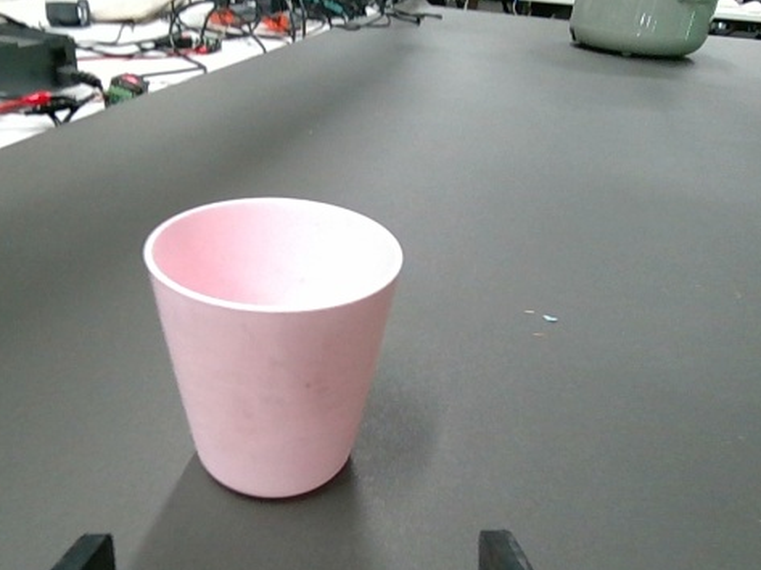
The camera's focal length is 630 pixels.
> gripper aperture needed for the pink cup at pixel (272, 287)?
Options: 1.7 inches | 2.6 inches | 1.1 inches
2.6 inches
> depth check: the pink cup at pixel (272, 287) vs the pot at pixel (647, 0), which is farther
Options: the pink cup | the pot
the pot
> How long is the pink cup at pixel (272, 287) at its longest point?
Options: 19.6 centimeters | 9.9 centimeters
9.9 centimeters
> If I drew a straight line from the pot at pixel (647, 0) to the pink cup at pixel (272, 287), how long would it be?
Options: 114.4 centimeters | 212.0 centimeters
114.4 centimeters
